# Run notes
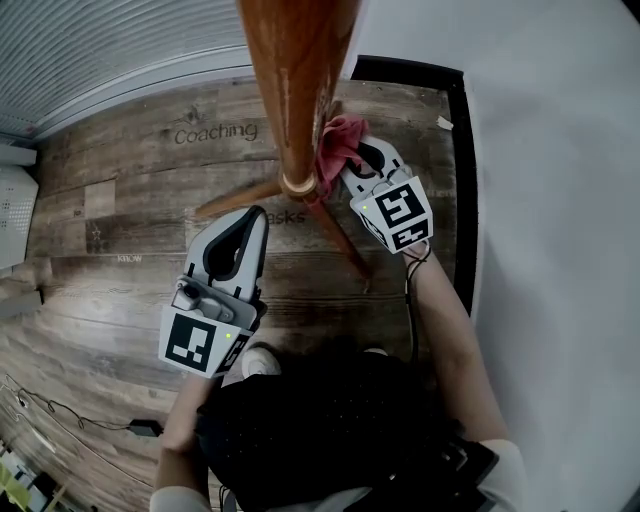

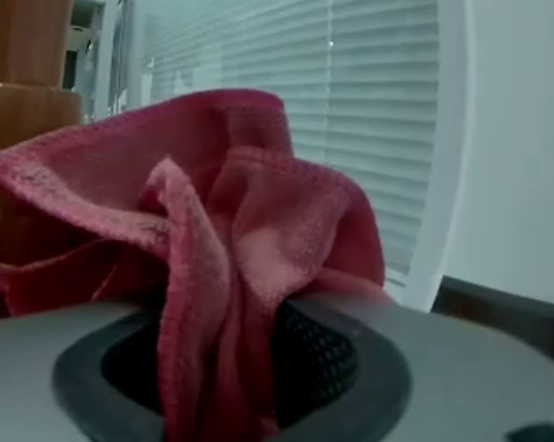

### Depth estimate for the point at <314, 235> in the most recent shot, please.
99 mm

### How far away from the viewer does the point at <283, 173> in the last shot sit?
98 mm

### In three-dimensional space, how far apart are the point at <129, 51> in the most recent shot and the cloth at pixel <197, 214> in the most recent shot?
947 mm

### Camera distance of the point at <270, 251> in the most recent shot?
99 mm

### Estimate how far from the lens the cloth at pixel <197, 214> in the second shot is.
80 mm

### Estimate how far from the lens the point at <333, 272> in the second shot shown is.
107 mm

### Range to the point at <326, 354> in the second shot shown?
79 mm

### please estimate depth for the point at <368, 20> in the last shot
255 mm

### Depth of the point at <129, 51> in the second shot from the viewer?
677 mm

